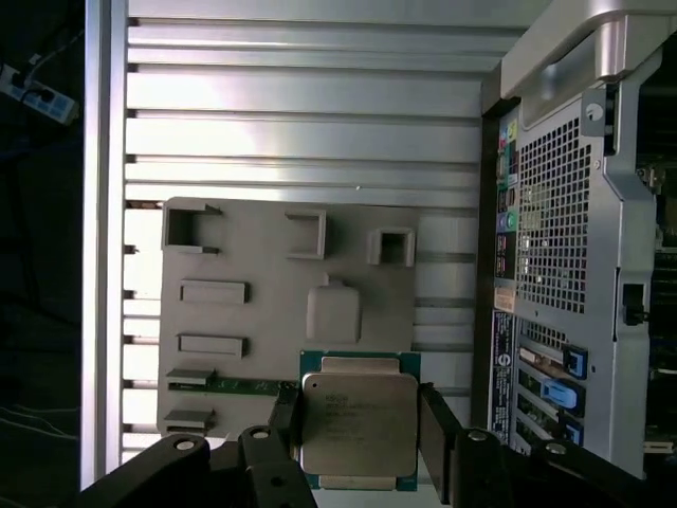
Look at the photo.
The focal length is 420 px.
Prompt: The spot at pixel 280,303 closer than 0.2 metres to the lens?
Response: no

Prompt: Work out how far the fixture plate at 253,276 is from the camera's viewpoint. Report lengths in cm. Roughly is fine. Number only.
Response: 36

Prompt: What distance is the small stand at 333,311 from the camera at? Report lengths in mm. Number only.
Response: 221

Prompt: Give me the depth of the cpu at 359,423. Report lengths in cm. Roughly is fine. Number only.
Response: 15

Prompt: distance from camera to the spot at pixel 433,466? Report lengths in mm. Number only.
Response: 128

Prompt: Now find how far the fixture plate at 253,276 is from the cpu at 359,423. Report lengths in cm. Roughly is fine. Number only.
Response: 23

